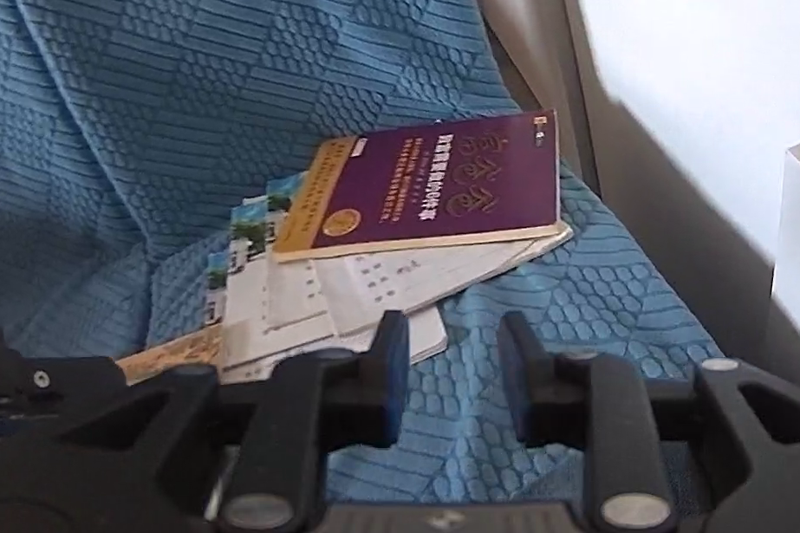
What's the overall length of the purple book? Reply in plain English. End to end, the purple book spans about 21.4cm.
